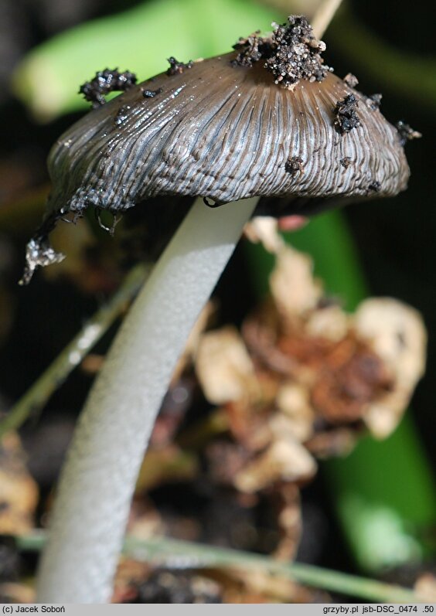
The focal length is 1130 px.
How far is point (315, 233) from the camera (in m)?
0.144
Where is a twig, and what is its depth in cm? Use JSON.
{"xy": [246, 559], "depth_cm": 11.7}
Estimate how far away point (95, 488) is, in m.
0.105
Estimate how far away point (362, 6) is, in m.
0.173
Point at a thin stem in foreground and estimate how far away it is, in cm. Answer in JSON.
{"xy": [130, 406], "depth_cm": 10.2}
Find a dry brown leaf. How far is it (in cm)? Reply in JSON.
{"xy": [396, 355], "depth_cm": 13.4}
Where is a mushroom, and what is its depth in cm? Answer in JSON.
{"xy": [223, 165], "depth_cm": 8.2}
